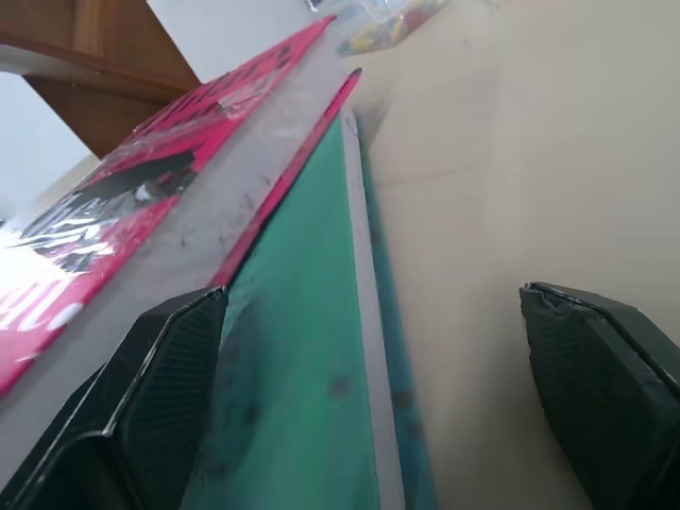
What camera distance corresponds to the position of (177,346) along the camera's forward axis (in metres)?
0.072

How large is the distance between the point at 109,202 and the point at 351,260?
99mm

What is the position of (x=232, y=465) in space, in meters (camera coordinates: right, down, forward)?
(-0.021, 0.043, 0.084)

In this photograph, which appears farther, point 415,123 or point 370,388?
point 415,123

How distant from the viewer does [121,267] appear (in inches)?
4.01

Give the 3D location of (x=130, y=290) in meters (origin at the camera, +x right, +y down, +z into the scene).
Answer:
(-0.049, 0.009, 0.100)

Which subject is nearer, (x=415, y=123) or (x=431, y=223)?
(x=431, y=223)

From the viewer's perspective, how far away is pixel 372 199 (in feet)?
0.551

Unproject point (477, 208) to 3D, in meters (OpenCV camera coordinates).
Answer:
(0.045, -0.015, 0.133)

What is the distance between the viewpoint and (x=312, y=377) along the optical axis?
0.085 metres

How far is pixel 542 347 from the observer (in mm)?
81

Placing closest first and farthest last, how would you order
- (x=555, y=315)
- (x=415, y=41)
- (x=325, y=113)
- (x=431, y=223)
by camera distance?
(x=555, y=315)
(x=431, y=223)
(x=325, y=113)
(x=415, y=41)

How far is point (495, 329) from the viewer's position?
0.099 metres

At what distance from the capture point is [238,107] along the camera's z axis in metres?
0.158

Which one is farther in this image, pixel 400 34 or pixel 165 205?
pixel 400 34

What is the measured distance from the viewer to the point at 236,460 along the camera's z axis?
8.4cm

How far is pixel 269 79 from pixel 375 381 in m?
0.133

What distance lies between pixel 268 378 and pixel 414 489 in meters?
0.038

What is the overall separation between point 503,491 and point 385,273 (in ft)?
0.229

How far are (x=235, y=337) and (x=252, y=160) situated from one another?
6.1 centimetres

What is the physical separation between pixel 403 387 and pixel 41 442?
0.070 meters

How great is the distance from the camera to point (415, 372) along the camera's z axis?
0.100 m

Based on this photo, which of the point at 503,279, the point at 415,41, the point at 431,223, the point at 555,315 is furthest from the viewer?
the point at 415,41
